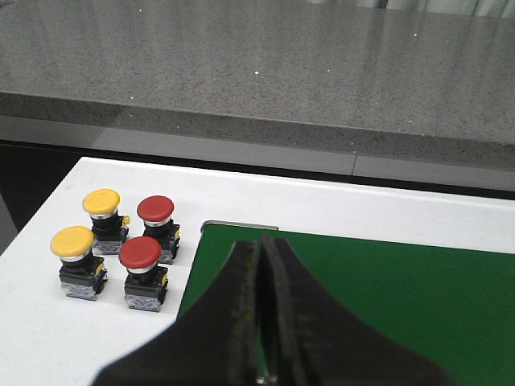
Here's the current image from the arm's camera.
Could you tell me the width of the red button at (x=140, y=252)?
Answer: 36 mm wide.
